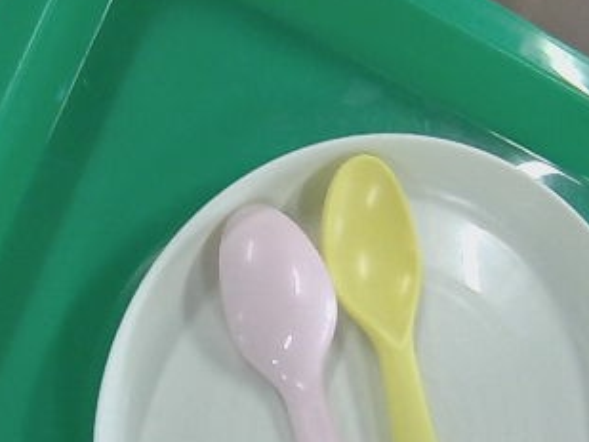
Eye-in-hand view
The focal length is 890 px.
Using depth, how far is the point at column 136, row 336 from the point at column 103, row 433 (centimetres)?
Around 2.7 cm, point to point.
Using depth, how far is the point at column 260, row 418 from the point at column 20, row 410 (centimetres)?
Around 6.8 cm, point to point.
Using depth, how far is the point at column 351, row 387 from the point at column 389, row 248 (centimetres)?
Around 4.5 cm, point to point.
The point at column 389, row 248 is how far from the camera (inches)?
It's roughly 10.7 in from the lens.
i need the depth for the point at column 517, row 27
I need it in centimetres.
Depth: 27.5 cm.
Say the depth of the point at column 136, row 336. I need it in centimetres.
I'd say 24.0 cm.
